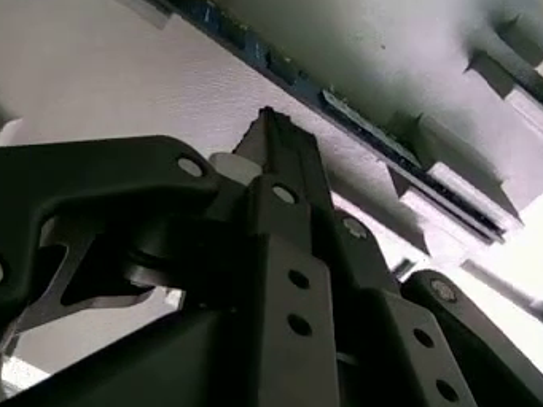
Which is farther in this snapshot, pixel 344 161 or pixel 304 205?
pixel 344 161

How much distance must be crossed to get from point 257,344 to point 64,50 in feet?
0.397

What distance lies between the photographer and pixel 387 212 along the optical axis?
0.649ft

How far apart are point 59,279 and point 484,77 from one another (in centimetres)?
12.0

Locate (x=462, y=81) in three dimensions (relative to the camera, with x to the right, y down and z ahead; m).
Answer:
(0.053, -0.034, 0.178)

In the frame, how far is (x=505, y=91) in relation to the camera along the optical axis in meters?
0.156

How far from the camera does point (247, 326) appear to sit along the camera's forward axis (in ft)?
0.273

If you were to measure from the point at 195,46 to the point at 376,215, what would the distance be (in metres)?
0.073

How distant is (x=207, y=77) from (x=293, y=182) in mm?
57

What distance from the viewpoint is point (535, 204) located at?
0.207 metres

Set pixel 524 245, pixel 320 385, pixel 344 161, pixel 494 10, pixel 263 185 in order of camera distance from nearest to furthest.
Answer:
1. pixel 320 385
2. pixel 263 185
3. pixel 494 10
4. pixel 344 161
5. pixel 524 245

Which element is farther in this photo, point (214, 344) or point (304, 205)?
point (304, 205)

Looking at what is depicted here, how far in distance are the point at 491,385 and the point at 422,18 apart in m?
0.099

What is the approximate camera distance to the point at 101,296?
0.109 meters

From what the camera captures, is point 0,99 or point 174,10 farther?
point 0,99

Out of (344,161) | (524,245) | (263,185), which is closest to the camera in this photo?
(263,185)

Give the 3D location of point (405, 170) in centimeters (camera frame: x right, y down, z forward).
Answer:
(3.4, -0.8, 16.3)

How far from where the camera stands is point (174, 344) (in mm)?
82

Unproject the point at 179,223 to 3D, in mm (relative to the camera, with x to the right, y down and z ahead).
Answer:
(-17, 4, 113)

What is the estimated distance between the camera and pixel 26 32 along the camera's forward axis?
0.166 meters

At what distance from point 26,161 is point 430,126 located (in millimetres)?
122

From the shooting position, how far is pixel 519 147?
189 mm

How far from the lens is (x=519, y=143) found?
0.619 ft
